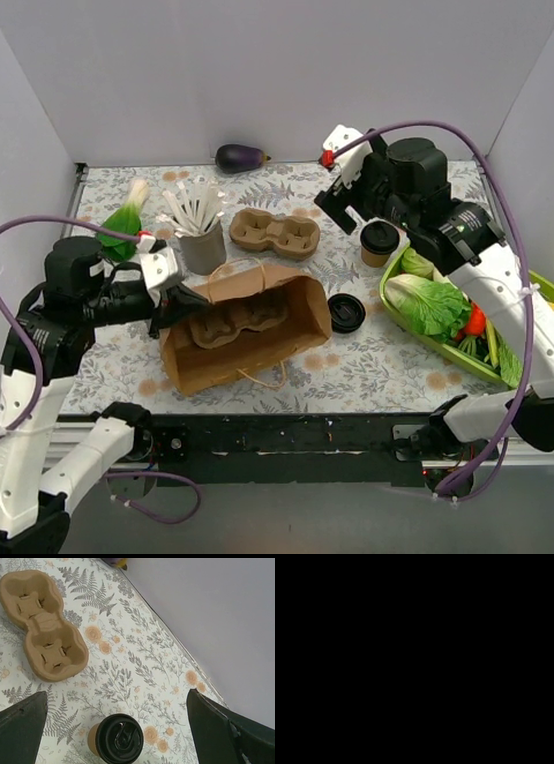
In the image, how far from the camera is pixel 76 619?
0.548 meters

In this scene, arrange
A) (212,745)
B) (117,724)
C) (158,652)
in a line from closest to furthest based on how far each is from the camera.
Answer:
(212,745), (117,724), (158,652)

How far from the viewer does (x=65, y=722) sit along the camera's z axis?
47.6 cm

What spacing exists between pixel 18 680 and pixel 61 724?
0.380ft

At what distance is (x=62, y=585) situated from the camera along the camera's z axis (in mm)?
552

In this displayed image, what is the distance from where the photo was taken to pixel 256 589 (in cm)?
51.3

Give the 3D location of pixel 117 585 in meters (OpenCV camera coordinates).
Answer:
(-0.052, -0.190, 0.634)

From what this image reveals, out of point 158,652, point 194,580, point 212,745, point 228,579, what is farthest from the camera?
point 158,652

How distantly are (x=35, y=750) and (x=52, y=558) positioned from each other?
0.533 metres

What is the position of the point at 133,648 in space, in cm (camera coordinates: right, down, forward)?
(-1.0, -3.1, 60.9)

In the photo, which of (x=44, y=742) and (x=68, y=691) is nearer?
(x=44, y=742)

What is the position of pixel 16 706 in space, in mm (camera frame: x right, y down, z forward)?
(-56, 21, 112)

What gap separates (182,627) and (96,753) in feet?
1.280

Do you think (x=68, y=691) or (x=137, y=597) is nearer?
(x=68, y=691)

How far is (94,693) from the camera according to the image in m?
0.525

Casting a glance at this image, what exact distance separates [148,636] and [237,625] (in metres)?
0.207

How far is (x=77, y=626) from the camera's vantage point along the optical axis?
0.545 m

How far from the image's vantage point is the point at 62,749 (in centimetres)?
46.0

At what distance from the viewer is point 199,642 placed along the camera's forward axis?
0.670 metres

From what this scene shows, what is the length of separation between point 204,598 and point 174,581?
85mm

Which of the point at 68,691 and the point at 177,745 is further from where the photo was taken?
the point at 177,745

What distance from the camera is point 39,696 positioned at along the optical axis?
0.132 m

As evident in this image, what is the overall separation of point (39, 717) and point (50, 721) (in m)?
0.360
